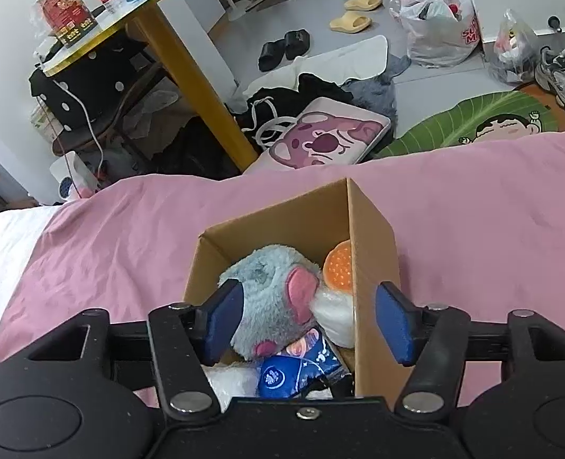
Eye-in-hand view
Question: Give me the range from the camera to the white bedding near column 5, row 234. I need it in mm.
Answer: Around 897 millimeters.

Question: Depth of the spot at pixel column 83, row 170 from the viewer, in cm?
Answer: The spot at pixel column 83, row 170 sits about 122.4 centimeters away.

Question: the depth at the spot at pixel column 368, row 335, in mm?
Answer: That's 208 millimeters.

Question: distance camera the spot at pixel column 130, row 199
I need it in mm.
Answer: It's roughly 616 millimeters from the lens.

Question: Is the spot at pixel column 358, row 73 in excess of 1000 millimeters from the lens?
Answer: Yes

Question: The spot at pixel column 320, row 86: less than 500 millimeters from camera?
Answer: No

